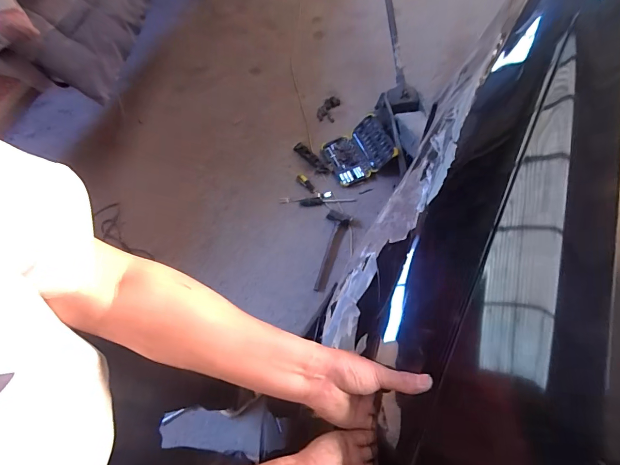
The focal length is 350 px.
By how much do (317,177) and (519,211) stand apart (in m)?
1.302

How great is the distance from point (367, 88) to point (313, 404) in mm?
1818

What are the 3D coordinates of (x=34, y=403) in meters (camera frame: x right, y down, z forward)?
(-0.216, 0.134, 0.276)

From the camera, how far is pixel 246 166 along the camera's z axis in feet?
5.520

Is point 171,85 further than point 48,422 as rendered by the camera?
Yes

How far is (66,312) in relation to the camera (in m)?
0.309

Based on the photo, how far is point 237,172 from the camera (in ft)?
5.496

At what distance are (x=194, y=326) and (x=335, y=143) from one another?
154.1 cm

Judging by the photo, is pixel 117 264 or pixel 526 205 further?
pixel 526 205

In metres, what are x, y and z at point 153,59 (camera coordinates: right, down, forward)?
(-0.769, -0.850, 1.733)

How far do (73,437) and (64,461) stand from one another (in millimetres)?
18

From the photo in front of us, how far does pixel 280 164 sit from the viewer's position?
5.494 feet

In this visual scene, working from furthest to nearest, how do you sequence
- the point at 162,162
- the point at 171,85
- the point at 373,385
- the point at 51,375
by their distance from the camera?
the point at 171,85, the point at 162,162, the point at 373,385, the point at 51,375

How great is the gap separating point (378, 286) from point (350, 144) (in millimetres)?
1368

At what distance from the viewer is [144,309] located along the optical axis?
326 millimetres

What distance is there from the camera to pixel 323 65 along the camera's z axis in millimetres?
1990

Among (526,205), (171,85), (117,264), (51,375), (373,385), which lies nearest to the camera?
(51,375)

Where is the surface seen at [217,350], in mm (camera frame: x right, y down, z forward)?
(-89, 115, 341)

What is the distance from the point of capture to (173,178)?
5.268 feet

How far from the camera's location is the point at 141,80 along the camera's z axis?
166.9 centimetres

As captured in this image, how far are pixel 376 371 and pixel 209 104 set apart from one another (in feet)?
5.759

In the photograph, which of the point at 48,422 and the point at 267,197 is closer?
the point at 48,422

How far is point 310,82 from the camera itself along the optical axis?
76.61 inches
